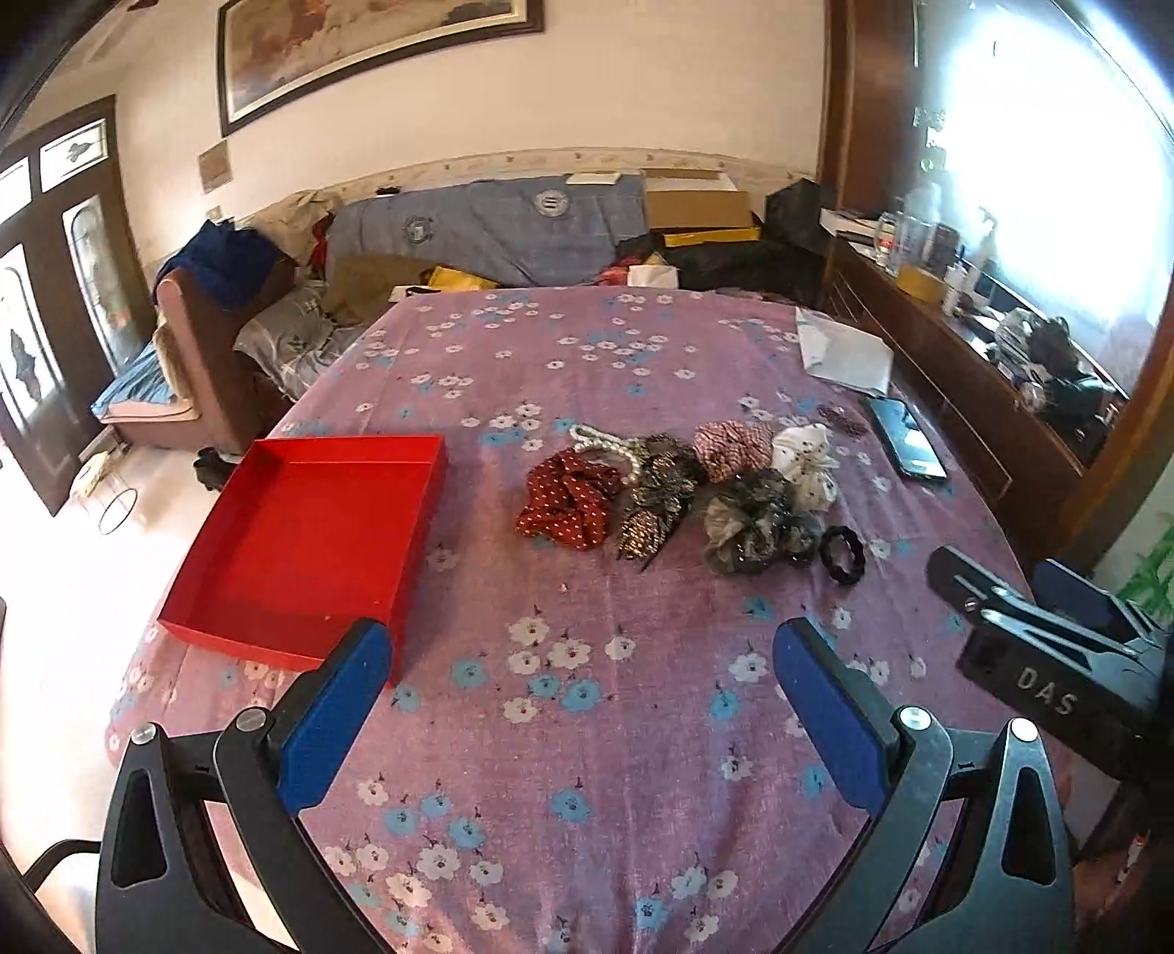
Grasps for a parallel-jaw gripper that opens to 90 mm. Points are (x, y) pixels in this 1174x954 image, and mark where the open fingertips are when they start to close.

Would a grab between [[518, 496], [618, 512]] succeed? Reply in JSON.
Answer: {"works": true}

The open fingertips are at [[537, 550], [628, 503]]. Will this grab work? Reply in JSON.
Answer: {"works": false, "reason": "slips"}

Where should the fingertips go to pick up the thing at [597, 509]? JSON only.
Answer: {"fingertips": [[517, 493], [619, 513]]}

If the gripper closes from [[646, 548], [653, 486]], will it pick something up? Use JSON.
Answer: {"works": false, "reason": "slips"}

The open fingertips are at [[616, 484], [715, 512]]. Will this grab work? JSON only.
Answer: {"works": true}

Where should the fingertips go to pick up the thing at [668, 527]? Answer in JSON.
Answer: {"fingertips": [[619, 505], [688, 533]]}

